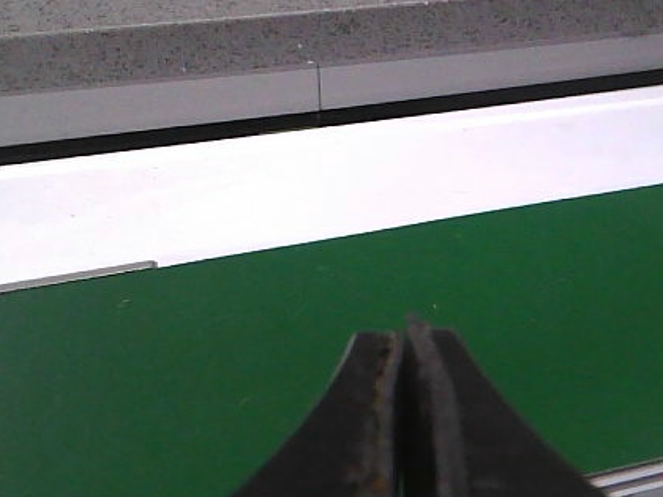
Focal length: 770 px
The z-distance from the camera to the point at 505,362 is 13 in.
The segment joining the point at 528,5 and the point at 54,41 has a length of 12 in.
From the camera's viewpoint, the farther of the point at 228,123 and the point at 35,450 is the point at 228,123.
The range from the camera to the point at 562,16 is 21 in.
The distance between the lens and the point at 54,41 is 19 in.
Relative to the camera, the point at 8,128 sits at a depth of 21 in.
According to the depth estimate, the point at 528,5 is 20 in from the camera.
